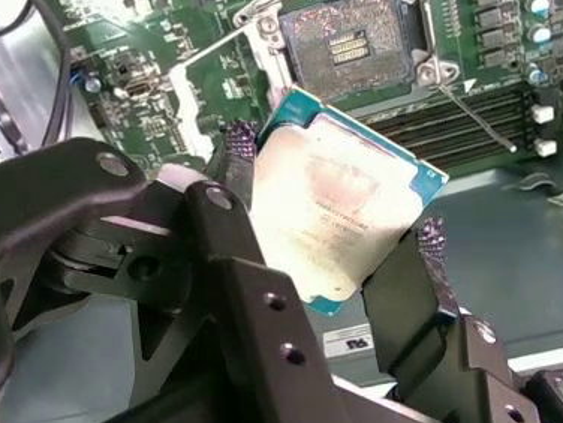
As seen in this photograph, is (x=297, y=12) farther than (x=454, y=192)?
No

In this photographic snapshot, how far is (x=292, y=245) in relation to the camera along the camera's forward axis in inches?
5.82

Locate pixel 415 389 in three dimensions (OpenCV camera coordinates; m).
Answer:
(0.027, 0.035, 0.117)

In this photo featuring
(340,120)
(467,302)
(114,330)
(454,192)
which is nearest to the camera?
(340,120)

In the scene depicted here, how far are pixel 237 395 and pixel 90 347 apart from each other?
0.863 ft

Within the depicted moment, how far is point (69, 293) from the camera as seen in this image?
0.100 m

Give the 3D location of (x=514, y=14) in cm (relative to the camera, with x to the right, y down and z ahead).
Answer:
(11.3, -9.6, 29.5)

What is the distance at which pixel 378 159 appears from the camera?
5.51 inches

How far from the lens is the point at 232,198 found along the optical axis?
4.51 inches

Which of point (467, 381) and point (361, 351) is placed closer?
point (467, 381)

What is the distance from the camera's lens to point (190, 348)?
0.090 meters

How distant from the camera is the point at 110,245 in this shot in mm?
101

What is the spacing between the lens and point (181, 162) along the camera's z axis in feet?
1.126

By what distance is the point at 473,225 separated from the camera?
12.25 inches

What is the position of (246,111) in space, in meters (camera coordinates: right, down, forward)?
(-0.019, -0.054, 0.326)

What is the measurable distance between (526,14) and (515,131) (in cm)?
6.2

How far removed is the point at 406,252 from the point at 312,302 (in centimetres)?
3.0

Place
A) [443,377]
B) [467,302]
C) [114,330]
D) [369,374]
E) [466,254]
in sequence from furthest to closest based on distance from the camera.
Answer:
[114,330] > [466,254] > [467,302] > [369,374] > [443,377]

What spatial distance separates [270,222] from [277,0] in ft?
0.593

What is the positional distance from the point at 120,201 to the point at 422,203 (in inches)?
2.99

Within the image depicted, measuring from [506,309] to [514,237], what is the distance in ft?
0.173

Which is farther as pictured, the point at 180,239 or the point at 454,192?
the point at 454,192

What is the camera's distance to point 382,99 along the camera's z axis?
319 mm
